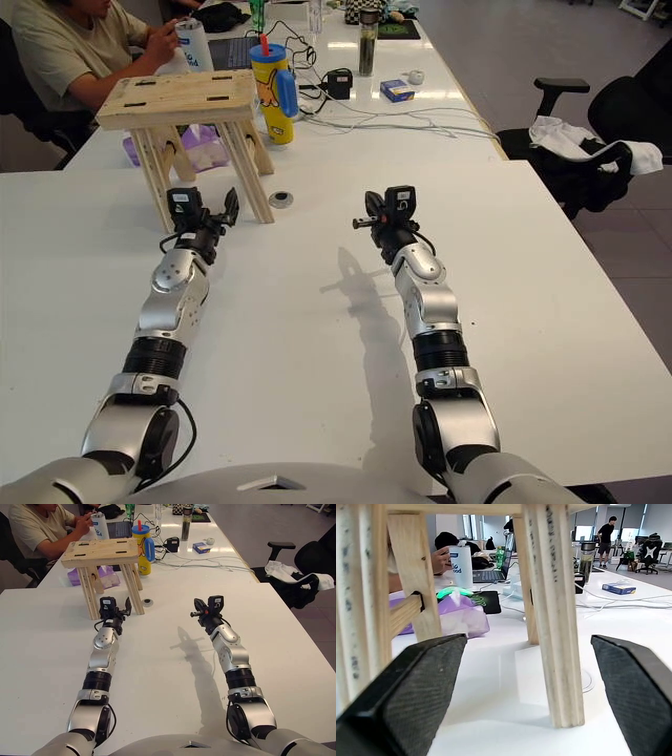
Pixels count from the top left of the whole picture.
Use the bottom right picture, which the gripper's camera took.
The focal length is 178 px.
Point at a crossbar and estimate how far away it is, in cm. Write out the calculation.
Pixel: (404, 614)
Endpoints: (395, 606), (410, 623)
Size in pixels = sqrt((410 - 395)^2 + (623 - 606)^2) = 23 px
True size ≈ 2.7 cm
Distance = focal length * true size / size in pixels = 178 * 2.7 / 23 = 20.9 cm
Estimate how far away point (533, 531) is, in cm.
13.6
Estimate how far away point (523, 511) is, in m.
0.134
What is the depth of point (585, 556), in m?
0.827
